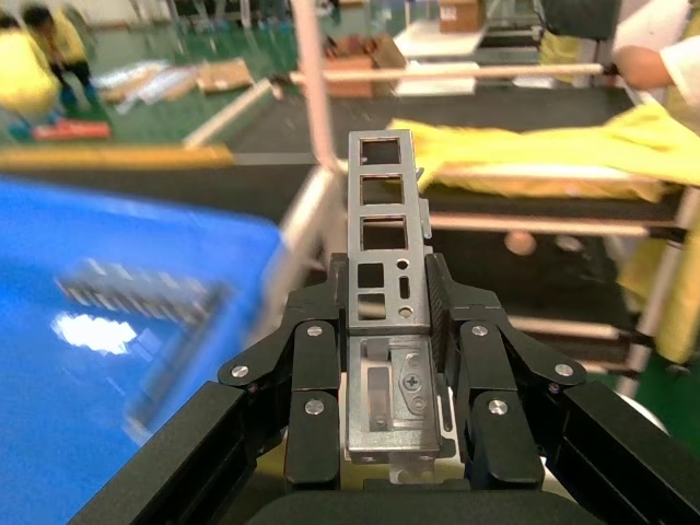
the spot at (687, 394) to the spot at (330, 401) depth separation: 1.258 m.
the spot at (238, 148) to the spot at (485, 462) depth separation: 1.116 m.
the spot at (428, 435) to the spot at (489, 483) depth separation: 0.049 m.
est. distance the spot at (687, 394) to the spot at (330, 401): 1.641 m.
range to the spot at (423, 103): 1.398 m.
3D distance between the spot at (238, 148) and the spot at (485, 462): 1.200 m.
